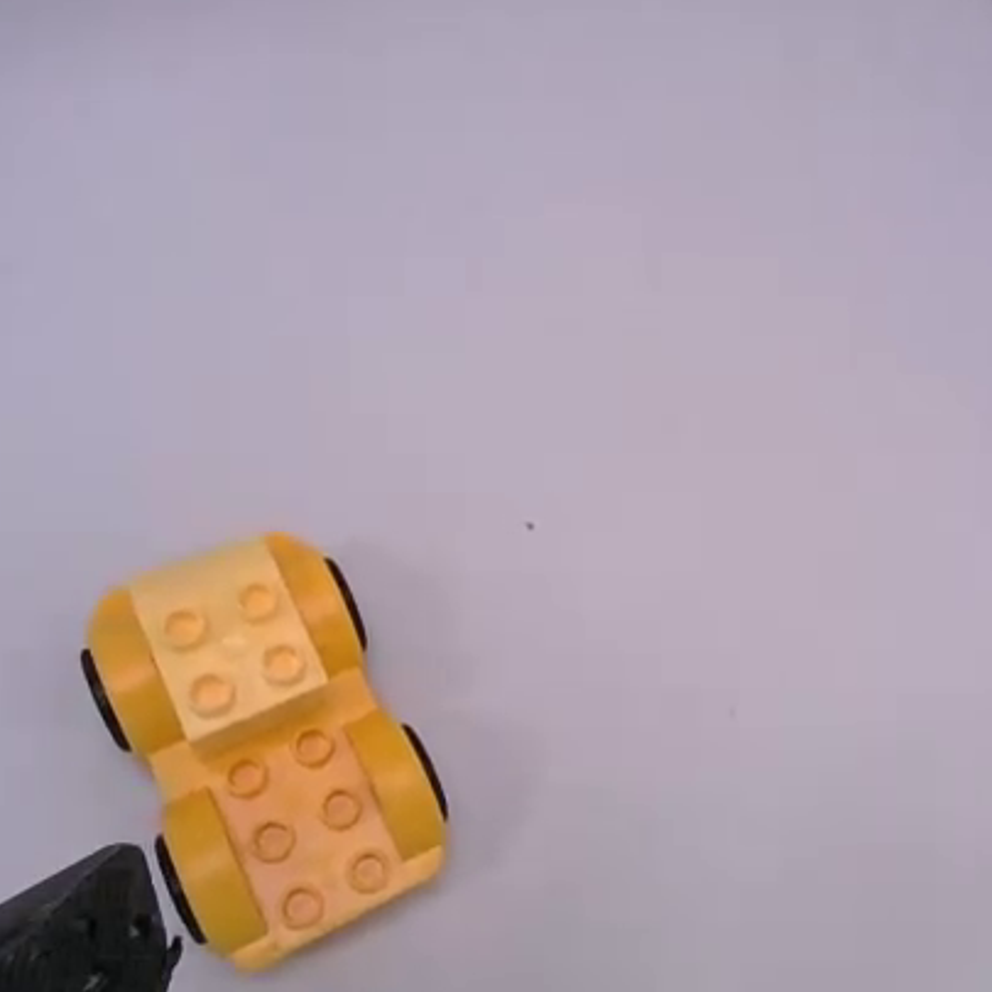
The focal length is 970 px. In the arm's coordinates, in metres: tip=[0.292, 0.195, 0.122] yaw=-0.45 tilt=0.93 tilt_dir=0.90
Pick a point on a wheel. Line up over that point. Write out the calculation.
Wheel: at (91, 677)
Where the gripper would land: (457, 959)
Error right in the picture ~ -0.089 m
Error up in the picture ~ 0.058 m
Picture right, in the arm's axes = (cos(yaw), sin(yaw)) = (cos(-0.45), sin(-0.45)) = (0.900, -0.435)
Picture up, in the arm's axes = (-sin(yaw), cos(yaw)) = (0.435, 0.900)
Move = error right * picture right + error up * picture up = -0.089 * (0.900, -0.435) + 0.058 * (0.435, 0.900) = (-0.055, 0.091) m
Target = tip + move = (0.292, 0.195) + (-0.055, 0.091) = (0.237, 0.286) m
Length of the move = sqrt((-0.055)**2 + 0.091**2) = 0.106 m
Lined up before the move (within 0.02 m)? 0.106 >= 0.02, so no
